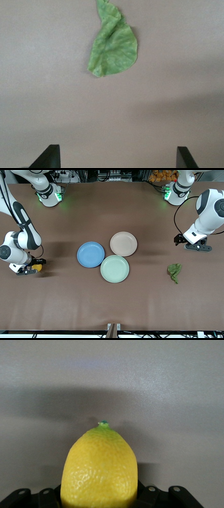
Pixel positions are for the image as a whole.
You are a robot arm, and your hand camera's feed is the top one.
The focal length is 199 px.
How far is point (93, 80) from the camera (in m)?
0.376
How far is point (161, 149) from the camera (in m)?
0.392
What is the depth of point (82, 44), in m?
0.367
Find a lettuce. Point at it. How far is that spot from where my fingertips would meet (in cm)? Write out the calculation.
Where the fingertips would meet: pixel (118, 156), depth ~ 16.4 cm
Lettuce: pixel (113, 44), depth ~ 35.2 cm
Ahead = object depth - fingertip depth = 35.2 - 16.4 = 18.8 cm
Right of the fingertips ~ -2.2 cm
Down from the fingertips ~ -12.7 cm
Total distance = sqrt(ahead**2 + right**2 + down**2) = sqrt(18.8**2 + (-2.2)**2 + (-12.7)**2) = 22.8 cm
